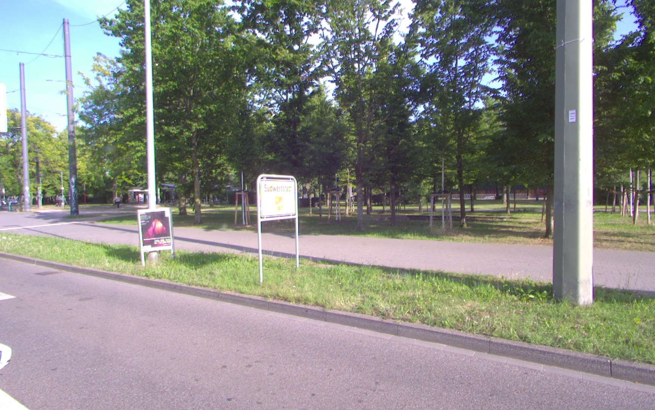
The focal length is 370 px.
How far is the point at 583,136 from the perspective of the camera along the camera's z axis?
444 centimetres

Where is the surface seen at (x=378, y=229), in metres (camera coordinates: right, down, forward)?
(1.92, 0.86, 13.83)

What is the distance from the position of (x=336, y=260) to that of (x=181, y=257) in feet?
11.6

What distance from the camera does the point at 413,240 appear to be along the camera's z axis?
1025cm

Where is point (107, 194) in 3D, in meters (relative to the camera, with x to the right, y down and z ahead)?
(-45.41, -2.15, 77.94)

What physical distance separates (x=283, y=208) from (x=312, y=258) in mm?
1913

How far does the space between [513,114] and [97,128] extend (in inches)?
975

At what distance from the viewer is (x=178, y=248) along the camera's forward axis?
9.87 meters

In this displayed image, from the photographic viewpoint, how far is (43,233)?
15.6 meters

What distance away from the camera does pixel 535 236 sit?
418 inches

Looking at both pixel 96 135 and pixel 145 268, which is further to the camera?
pixel 96 135

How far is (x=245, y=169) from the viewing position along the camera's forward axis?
1907 cm

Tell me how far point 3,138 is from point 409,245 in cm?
4771

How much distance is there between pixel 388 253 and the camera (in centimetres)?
839

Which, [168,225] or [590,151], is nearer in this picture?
[590,151]

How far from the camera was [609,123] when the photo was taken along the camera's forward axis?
7.90 m

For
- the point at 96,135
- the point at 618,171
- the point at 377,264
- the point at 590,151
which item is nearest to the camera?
the point at 590,151

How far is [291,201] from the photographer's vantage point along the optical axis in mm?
6770

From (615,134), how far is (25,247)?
54.2ft

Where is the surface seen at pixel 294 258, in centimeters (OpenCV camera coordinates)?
(-73, 114, 826)

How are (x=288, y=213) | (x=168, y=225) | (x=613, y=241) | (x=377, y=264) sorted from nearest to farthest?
(x=288, y=213), (x=377, y=264), (x=168, y=225), (x=613, y=241)

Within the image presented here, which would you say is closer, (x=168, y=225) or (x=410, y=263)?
(x=410, y=263)

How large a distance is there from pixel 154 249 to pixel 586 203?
8070mm
